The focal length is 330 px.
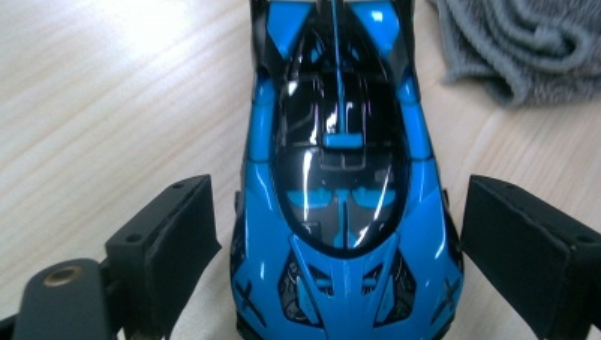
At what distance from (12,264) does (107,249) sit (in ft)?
0.271

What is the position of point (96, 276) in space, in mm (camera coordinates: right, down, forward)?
(-39, 21, 62)

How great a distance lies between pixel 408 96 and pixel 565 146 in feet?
0.265

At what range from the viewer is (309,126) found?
0.349ft

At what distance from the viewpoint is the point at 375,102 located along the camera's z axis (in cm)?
10.9

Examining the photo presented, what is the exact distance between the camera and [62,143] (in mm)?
139

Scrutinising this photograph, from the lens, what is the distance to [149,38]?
168mm

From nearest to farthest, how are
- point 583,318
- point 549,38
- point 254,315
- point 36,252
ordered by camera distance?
point 583,318
point 254,315
point 36,252
point 549,38

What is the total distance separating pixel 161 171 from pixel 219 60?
0.209 ft

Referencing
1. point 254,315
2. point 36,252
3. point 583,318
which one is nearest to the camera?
point 583,318

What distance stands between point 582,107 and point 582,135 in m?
0.017

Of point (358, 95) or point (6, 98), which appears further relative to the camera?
point (6, 98)

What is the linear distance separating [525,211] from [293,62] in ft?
0.287

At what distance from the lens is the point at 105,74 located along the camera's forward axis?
15.6 cm

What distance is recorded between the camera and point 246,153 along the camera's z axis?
0.102 meters

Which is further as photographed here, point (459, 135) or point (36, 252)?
point (459, 135)

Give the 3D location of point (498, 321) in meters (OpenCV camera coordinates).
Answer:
(0.066, 0.051, 0.107)

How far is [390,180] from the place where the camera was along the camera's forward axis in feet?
0.337

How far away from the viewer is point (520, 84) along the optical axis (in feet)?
0.477

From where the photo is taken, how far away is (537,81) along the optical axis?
0.148 m

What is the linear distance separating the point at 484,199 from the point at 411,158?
30 millimetres

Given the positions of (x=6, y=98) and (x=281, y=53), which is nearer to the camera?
(x=281, y=53)

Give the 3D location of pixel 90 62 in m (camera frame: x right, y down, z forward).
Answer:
(-0.103, -0.053, 0.160)
